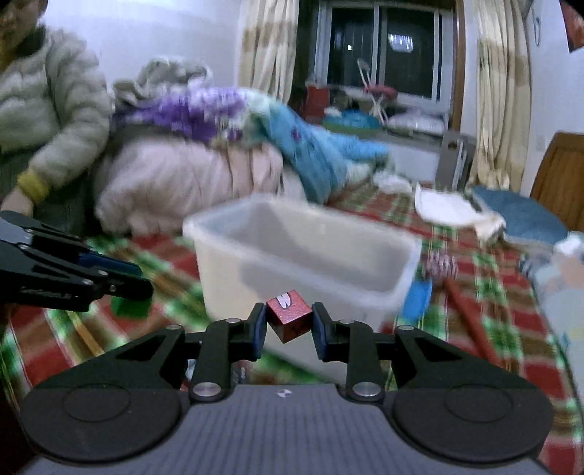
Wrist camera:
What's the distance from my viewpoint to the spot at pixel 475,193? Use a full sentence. Along the camera's viewing axis, the spot at pixel 475,193 is 112.0 centimetres out.
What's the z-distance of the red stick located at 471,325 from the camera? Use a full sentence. The red stick located at 471,325 is at a depth of 36.3 centimetres.
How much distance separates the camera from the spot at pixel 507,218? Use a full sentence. The spot at pixel 507,218 lies at roughly 75.3 centimetres from the camera.
